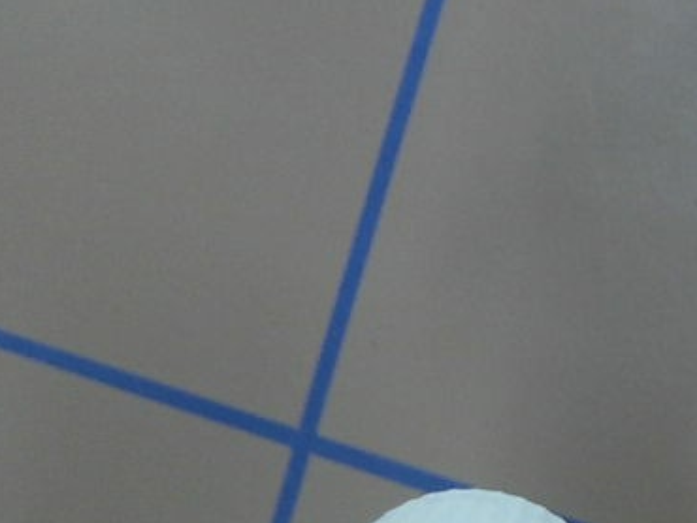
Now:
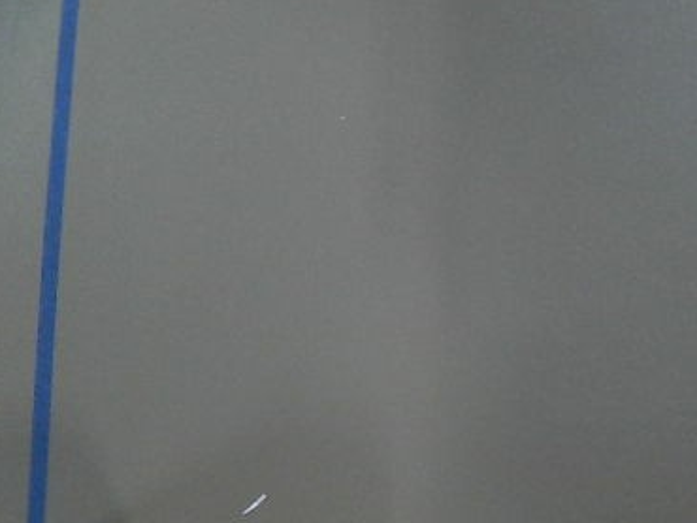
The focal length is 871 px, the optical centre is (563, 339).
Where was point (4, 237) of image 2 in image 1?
out of view
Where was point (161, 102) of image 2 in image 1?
out of view
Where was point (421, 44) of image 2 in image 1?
out of view
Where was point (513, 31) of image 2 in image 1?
out of view
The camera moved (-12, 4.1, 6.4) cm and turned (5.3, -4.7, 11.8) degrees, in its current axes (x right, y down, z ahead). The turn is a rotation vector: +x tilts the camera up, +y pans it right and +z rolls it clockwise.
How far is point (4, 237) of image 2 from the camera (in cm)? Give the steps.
Same point in image 1: out of view, so can't triangulate
Depth ≈ 44.8 cm
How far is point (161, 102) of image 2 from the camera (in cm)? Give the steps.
Same point in image 1: out of view, so can't triangulate
Depth ≈ 43.6 cm
